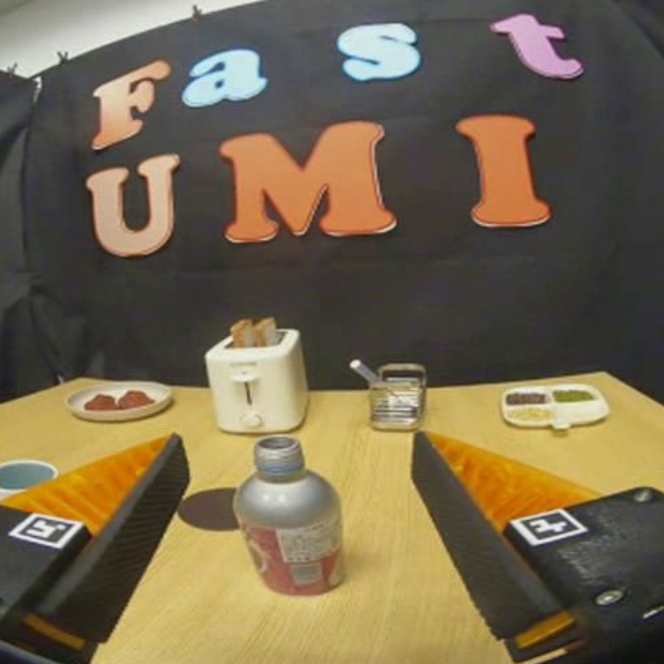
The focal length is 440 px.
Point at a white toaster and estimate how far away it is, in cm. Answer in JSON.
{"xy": [257, 381], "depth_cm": 64.9}
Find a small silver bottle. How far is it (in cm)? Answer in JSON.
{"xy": [289, 521], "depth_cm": 25.1}
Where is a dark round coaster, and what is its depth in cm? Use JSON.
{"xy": [207, 510], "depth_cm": 41.7}
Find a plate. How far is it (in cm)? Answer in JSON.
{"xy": [83, 409], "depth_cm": 78.4}
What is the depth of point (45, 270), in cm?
114.3
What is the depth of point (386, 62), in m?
0.849
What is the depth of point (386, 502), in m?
0.418
